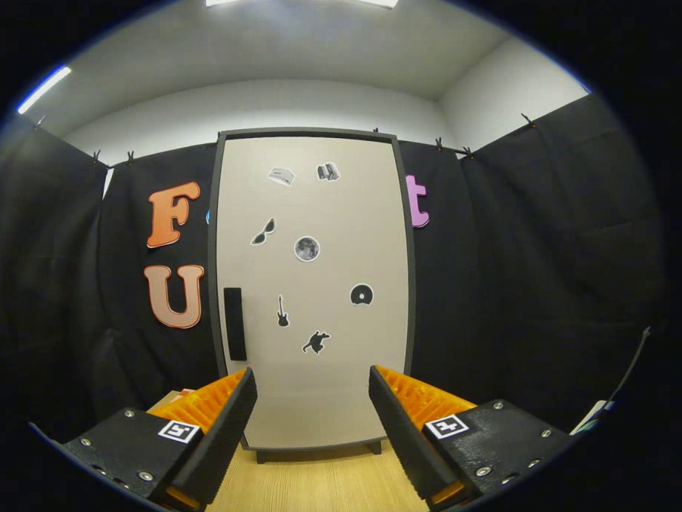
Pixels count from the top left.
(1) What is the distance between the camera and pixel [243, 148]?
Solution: Somewhere near 32.2 centimeters.
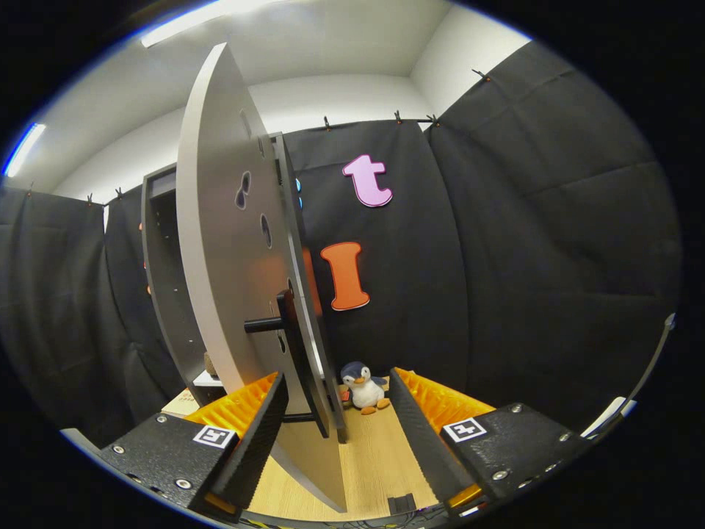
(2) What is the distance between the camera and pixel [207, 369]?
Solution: Somewhere near 43.7 centimeters.
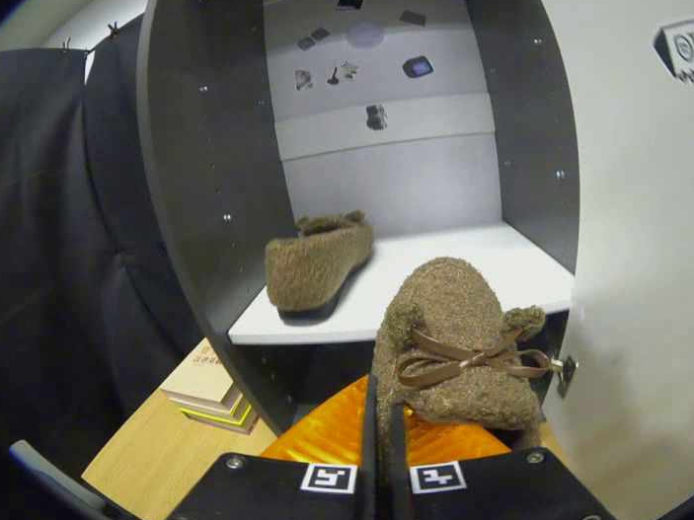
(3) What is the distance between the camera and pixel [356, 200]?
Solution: Somewhere near 50.8 centimeters.
